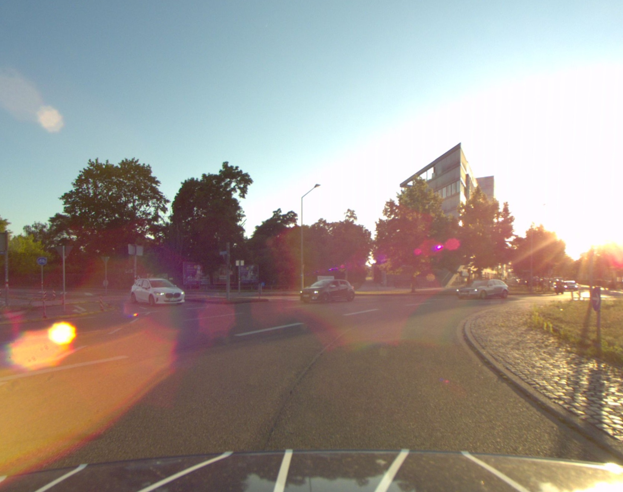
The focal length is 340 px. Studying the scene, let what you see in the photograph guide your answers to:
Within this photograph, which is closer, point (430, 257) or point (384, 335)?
point (384, 335)

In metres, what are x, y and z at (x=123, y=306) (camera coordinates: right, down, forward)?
(-10.87, 3.50, 18.82)

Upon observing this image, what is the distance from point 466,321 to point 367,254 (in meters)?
23.5

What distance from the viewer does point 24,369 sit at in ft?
19.7

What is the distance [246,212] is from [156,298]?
45383 millimetres

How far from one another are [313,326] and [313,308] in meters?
6.32

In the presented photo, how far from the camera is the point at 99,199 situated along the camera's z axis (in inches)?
1834

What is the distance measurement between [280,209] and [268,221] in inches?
137

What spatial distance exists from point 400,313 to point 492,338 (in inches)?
255

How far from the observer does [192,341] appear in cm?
863

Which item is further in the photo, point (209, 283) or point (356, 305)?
point (209, 283)

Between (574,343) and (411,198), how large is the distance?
33416mm

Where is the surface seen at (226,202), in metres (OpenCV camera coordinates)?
(-10.27, -5.14, 40.97)

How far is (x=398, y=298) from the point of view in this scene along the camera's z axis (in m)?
26.8

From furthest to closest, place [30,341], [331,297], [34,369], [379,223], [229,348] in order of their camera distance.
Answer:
[379,223] → [331,297] → [30,341] → [229,348] → [34,369]

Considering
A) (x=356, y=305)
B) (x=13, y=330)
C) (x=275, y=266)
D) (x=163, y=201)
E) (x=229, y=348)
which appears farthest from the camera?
(x=163, y=201)

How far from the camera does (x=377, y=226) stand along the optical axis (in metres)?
41.0

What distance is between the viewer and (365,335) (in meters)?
9.48

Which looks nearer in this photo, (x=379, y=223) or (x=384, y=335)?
(x=384, y=335)

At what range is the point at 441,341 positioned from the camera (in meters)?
8.62

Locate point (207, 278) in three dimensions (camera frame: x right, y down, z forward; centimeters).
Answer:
(-1306, 403, 4166)

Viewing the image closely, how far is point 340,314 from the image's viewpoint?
48.6 feet

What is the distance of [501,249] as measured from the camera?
40.0 meters
